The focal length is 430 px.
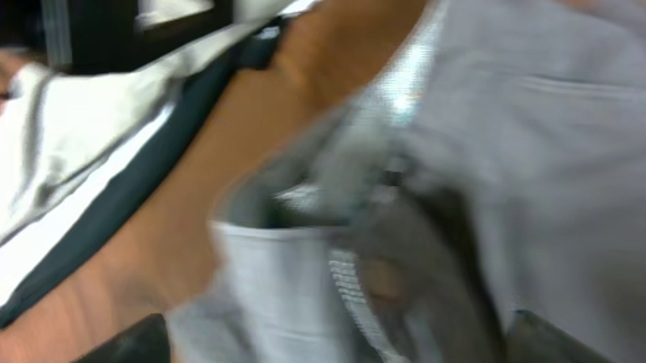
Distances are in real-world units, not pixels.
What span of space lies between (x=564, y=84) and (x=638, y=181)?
63 millimetres

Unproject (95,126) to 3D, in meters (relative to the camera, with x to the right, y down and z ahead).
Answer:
(-0.204, -0.049, 0.387)

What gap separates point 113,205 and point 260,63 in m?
0.18

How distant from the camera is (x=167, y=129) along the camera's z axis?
375 millimetres

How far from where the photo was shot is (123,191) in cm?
37.5

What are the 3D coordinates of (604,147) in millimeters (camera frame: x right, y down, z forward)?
(149, -18, 219)

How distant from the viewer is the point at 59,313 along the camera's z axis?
0.37m

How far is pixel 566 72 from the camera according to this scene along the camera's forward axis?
22.9 centimetres

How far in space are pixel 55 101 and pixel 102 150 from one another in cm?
8.3

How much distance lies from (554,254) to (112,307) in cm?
32.5

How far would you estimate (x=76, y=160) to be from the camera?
0.39 metres

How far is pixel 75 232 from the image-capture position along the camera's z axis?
38.7 centimetres

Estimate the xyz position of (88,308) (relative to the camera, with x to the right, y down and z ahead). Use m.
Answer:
(-0.196, 0.107, 0.357)

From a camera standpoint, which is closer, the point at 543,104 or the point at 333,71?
the point at 543,104

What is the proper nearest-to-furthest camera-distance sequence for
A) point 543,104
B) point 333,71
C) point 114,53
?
point 114,53, point 543,104, point 333,71

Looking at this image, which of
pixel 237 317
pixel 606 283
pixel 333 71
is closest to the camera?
pixel 606 283

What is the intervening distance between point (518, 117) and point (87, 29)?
0.21 m

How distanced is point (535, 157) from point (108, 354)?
0.22 metres

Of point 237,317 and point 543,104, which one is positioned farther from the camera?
point 237,317

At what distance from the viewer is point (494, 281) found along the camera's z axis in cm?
22.1

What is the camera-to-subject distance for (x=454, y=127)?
245mm

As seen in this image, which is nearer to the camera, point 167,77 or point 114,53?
point 114,53

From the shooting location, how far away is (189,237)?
335 millimetres
